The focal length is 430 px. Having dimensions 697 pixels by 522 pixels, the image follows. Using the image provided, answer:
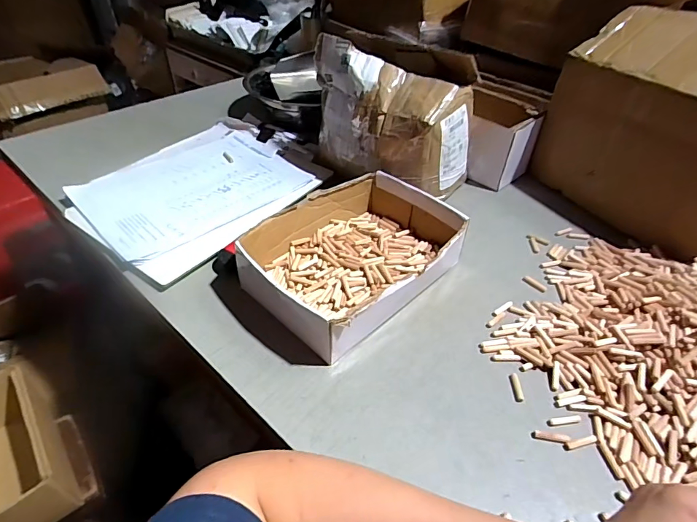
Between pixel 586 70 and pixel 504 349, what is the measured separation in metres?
0.45

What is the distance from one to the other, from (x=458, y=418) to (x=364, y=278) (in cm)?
18.5

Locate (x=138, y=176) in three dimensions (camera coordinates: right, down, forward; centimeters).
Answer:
(-32.6, -13.0, 65.8)

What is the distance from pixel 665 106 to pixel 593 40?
14.2cm

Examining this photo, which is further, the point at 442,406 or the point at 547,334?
the point at 547,334

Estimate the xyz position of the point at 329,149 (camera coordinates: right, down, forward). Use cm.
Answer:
(-2.9, -17.4, 66.1)

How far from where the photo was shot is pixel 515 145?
658mm

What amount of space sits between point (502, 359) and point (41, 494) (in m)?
0.56

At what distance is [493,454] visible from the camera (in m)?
0.36

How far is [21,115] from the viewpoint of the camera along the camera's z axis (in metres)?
1.58

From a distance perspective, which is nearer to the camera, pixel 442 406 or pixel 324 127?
pixel 442 406

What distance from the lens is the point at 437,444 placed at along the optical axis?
0.37 m

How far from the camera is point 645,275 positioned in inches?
19.96

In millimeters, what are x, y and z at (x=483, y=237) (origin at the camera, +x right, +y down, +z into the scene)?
(192, -34, 604)

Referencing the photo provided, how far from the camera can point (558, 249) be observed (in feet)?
1.91

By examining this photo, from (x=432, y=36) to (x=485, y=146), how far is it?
360 millimetres

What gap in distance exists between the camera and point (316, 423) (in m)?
0.38

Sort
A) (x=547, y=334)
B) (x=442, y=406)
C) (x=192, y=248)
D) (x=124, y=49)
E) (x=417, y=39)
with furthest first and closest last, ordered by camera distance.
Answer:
(x=124, y=49) → (x=417, y=39) → (x=192, y=248) → (x=547, y=334) → (x=442, y=406)

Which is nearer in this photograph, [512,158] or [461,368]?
[461,368]

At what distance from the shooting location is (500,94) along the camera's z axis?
832mm

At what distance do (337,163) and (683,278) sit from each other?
47.2 centimetres

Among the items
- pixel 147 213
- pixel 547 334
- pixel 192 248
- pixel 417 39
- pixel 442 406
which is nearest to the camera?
pixel 442 406

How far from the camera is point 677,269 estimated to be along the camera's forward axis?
1.687 ft
